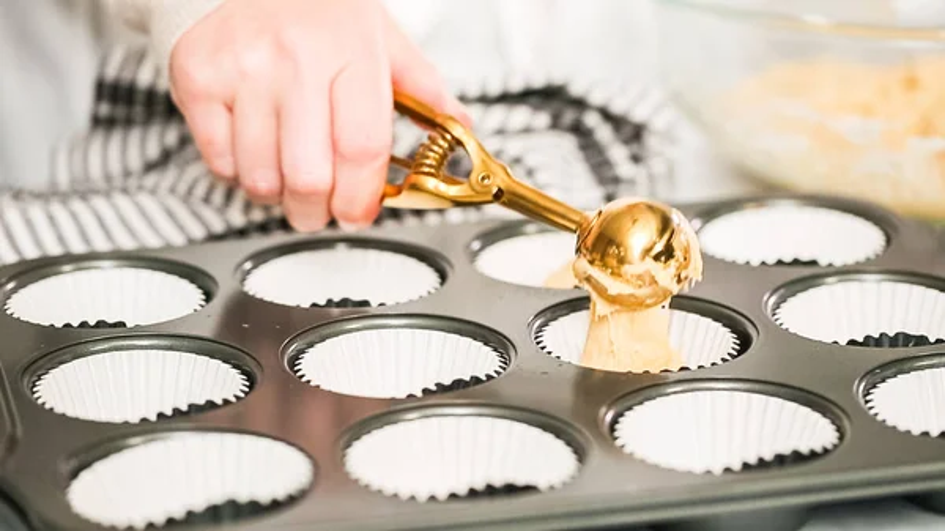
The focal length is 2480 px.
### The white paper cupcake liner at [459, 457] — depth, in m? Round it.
0.72 m

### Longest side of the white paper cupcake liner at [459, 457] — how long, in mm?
67 mm

